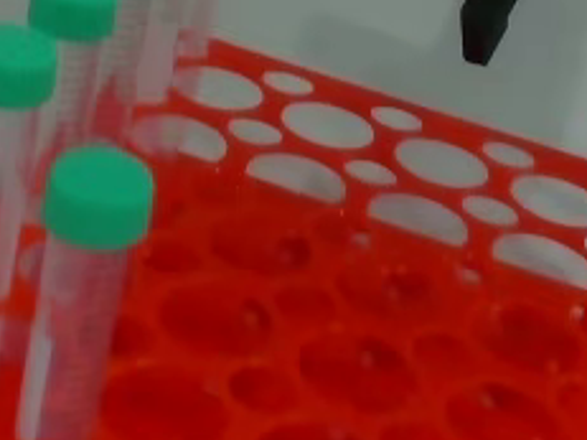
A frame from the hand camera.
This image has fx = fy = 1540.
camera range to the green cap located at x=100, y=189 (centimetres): 29.1
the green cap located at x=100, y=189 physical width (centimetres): 2.0
